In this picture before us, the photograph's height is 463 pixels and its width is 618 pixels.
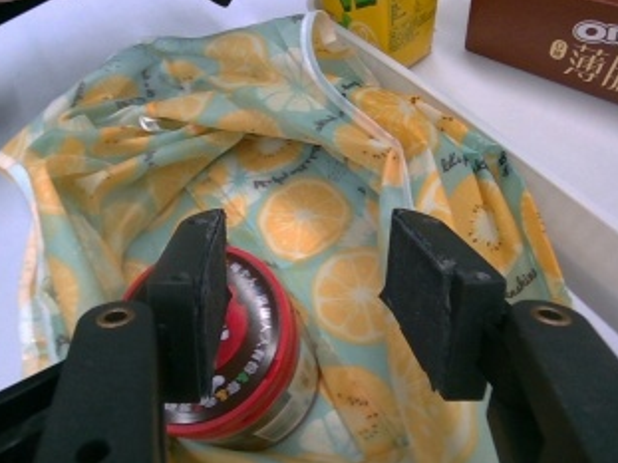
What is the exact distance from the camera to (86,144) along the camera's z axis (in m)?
0.21

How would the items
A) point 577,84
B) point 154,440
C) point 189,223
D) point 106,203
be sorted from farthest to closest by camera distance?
point 577,84
point 106,203
point 189,223
point 154,440

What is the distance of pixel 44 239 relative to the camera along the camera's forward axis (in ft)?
0.55

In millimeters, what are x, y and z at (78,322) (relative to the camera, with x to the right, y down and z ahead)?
(-36, 14, 66)

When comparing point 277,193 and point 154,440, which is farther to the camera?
point 277,193

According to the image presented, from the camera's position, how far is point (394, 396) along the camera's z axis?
191 millimetres

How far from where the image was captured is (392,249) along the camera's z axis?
10.4 centimetres

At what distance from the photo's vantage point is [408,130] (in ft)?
0.56

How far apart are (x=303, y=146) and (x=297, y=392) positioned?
15.8 centimetres

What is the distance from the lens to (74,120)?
0.23 m

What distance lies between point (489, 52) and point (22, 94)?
0.37 meters

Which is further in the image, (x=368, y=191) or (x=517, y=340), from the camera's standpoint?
(x=368, y=191)

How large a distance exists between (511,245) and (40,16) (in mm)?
477

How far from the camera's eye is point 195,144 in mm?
239

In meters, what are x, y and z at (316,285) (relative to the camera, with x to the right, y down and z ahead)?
(0.004, 0.027, 0.222)

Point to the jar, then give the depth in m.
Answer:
(255, 358), 0.135 m

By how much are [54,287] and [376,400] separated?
143 mm

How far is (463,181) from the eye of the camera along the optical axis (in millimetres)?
195
